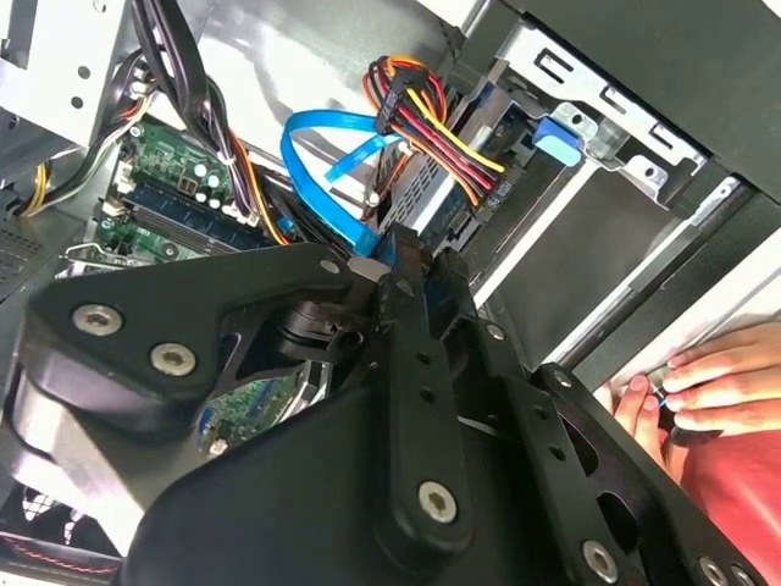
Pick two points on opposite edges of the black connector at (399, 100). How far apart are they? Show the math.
Actual span ≈ 2.5 cm
Opposite edges: (383, 134), (416, 69)
Span in pixels = √((416 − 383)² + (134 − 69)²) = 73 px
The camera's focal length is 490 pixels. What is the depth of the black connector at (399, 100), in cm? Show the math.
Depth = focal length × actual span ÷ span in pixels = 490 × 2.5 ÷ 73 = 16.8 cm
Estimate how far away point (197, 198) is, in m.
0.31
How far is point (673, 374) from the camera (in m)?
0.43
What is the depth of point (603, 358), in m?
0.20
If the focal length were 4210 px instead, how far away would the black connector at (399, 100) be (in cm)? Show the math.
Depth = focal length × actual span ÷ span in pixels = 4210 × 2.5 ÷ 73 = 144.2 cm
